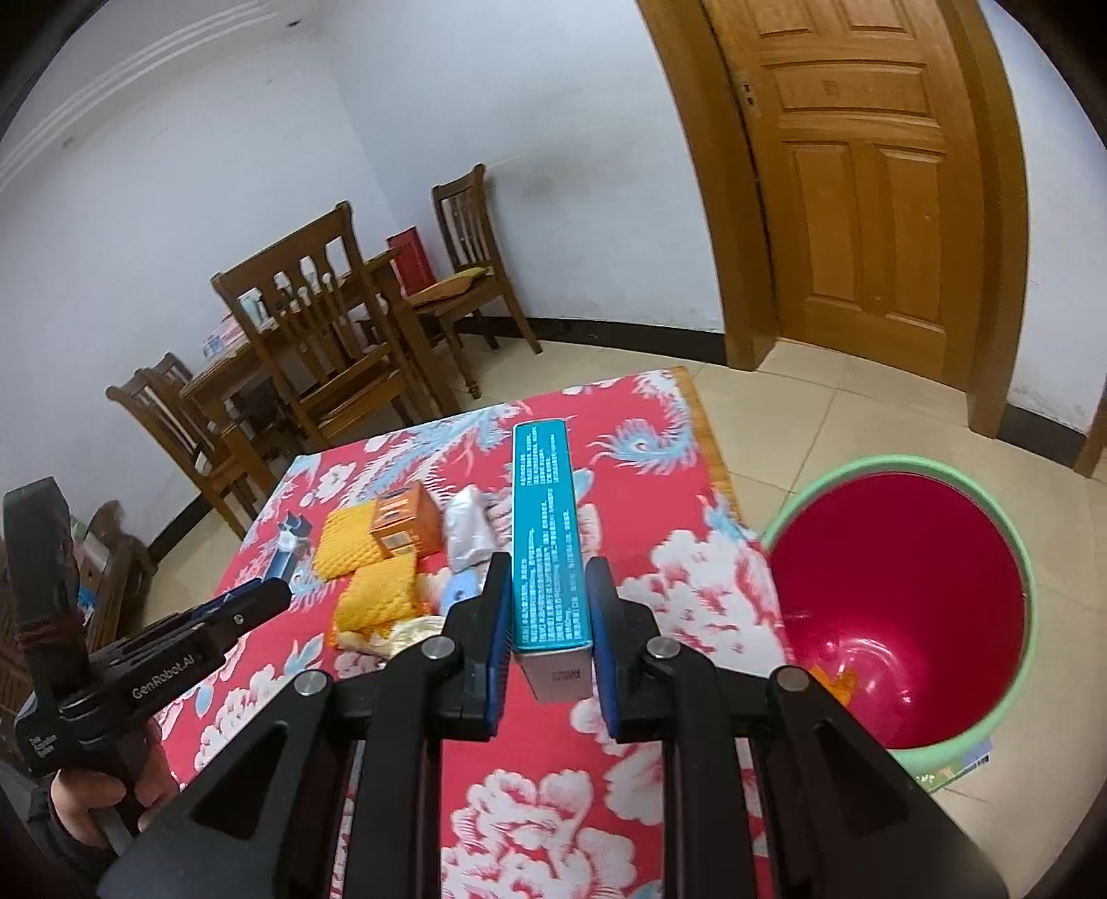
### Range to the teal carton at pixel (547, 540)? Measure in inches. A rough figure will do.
Roughly 5 in.

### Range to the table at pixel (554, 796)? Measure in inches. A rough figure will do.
Roughly 7 in.

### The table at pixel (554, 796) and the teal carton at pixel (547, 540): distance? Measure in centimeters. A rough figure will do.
Roughly 16 cm.

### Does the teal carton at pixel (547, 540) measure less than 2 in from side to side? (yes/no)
Yes.

